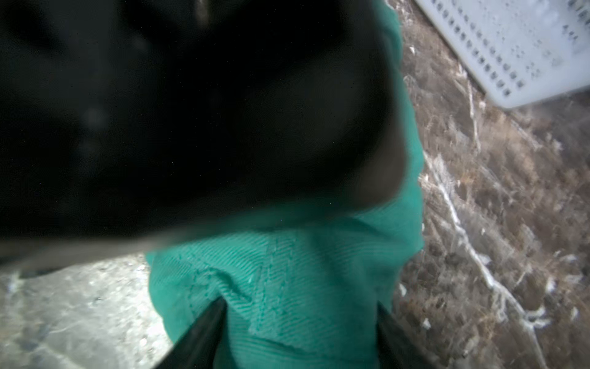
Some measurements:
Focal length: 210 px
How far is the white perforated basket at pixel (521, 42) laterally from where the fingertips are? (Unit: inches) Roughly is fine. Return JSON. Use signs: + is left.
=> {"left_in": -8}
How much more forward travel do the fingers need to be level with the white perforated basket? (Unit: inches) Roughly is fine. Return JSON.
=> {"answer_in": 7}
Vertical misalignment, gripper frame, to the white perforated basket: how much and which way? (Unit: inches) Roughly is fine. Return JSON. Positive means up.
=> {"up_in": 5}
